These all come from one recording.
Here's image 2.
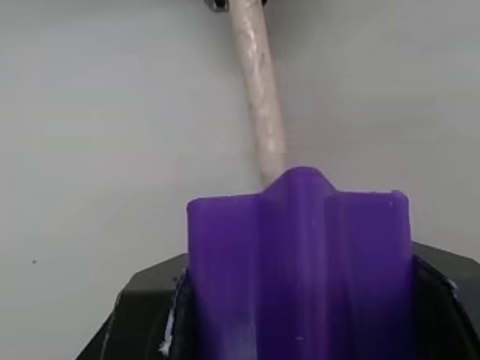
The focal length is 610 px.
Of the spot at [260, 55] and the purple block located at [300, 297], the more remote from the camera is the spot at [260, 55].
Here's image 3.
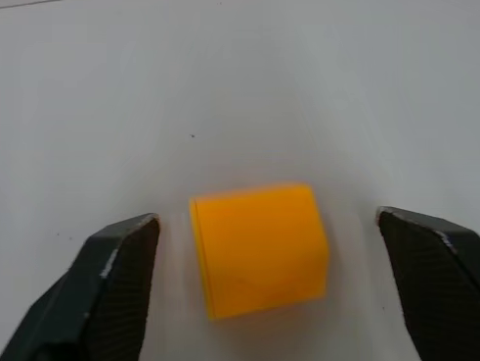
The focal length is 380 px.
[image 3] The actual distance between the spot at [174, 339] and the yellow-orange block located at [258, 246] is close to 1.2 inches.
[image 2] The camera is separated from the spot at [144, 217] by 4.1 inches.
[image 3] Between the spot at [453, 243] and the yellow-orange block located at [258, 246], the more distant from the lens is the yellow-orange block located at [258, 246].
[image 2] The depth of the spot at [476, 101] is 4.5 inches.
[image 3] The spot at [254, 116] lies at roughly 5.0 inches from the camera.
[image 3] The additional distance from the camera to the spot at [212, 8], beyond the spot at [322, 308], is 2.0 inches.
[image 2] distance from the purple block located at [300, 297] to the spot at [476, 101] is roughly 2.4 inches
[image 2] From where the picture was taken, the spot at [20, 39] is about 4.8 inches away.
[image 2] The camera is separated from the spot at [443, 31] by 4.7 inches.
